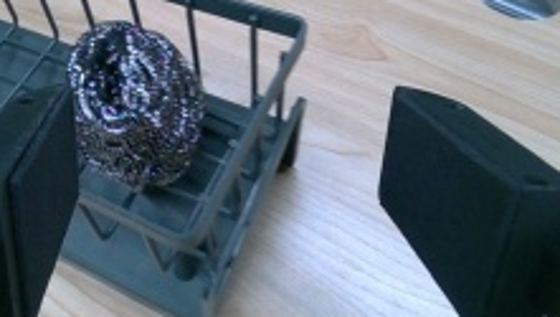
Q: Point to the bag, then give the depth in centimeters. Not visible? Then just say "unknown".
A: unknown
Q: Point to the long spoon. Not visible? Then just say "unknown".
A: unknown
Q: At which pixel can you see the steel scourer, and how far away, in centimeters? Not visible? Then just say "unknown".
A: (138,105), 17.7 cm
